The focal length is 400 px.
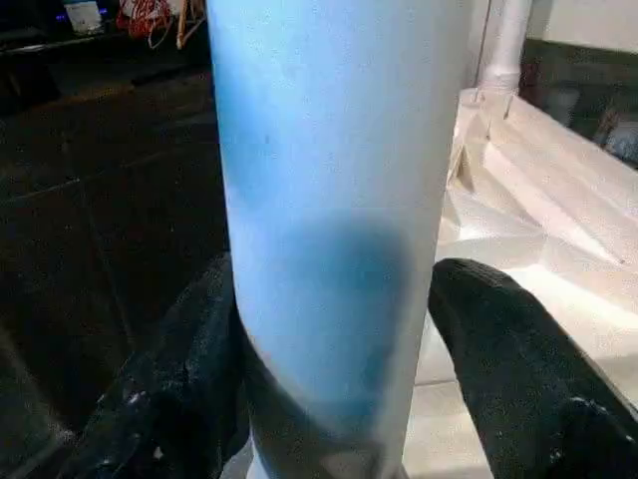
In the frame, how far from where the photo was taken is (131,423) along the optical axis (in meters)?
0.054

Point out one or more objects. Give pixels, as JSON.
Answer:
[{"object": "tube", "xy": [329, 149]}]

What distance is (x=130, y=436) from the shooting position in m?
0.053

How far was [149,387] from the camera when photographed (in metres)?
0.058

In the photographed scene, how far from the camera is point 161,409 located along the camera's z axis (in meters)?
0.057

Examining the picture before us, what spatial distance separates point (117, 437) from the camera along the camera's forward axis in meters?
0.053
